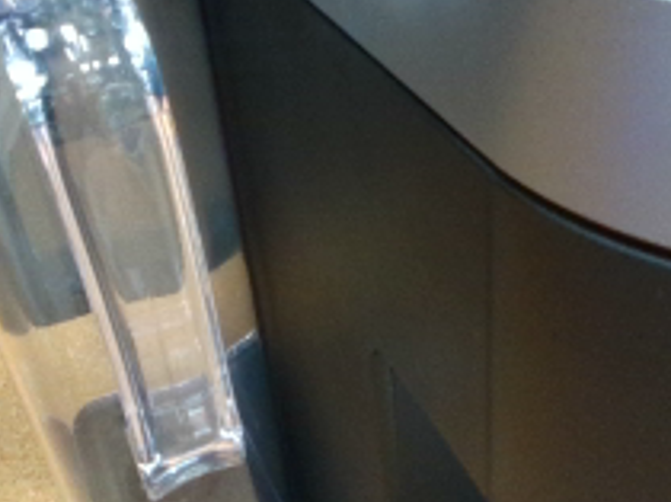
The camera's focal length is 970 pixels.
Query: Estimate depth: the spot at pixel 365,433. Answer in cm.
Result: 25.5 centimetres
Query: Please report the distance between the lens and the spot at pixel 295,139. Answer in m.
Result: 0.217 metres
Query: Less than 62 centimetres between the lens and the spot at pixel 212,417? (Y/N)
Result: Y
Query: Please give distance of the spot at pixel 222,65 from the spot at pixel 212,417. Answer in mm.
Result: 90 millimetres
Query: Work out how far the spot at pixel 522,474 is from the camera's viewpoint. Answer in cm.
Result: 17.0 centimetres
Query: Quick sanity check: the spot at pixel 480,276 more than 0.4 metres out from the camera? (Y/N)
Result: N
